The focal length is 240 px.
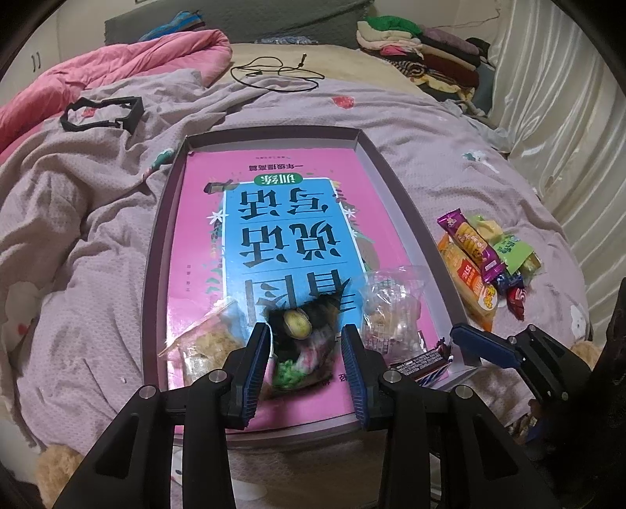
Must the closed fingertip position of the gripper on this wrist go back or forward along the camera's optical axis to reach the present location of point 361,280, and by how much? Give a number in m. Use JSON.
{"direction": "forward", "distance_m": 0.063}

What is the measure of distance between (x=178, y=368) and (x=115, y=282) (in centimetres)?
11.0

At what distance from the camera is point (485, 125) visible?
0.941 metres

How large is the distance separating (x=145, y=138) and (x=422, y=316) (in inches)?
17.01

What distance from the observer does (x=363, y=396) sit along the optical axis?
0.070 meters

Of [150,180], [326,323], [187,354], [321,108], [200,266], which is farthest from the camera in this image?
[321,108]

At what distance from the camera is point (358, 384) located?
0.077 metres

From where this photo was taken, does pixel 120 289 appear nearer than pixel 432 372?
No

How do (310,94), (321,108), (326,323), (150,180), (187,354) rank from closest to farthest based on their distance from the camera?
(187,354), (326,323), (150,180), (321,108), (310,94)

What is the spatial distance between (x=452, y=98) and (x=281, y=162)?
68.62 inches

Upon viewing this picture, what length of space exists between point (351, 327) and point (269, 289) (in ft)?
0.283

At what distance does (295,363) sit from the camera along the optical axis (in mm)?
139

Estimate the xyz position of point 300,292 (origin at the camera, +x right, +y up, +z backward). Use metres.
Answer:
(-0.006, -0.019, -0.183)

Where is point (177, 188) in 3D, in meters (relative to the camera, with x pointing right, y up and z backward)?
(-0.134, 0.081, -0.213)

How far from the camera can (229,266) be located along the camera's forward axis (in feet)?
0.610

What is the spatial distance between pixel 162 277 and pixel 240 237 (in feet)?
0.242

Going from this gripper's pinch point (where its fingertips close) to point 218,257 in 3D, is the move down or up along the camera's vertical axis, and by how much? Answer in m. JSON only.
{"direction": "up", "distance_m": 0.043}

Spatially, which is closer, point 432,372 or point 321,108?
point 432,372

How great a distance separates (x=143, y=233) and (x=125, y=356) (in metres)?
0.118

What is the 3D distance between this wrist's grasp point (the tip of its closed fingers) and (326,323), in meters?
0.034

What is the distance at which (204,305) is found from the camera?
167mm

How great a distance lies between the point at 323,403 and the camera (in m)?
0.143

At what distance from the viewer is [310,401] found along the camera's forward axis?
143mm

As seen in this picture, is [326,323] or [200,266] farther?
[200,266]

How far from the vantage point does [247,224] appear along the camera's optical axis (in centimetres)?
20.8

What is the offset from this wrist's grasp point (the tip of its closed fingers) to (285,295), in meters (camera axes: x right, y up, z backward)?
(-0.017, 0.014, -0.049)

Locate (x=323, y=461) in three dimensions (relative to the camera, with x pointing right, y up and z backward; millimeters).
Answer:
(11, -132, -126)
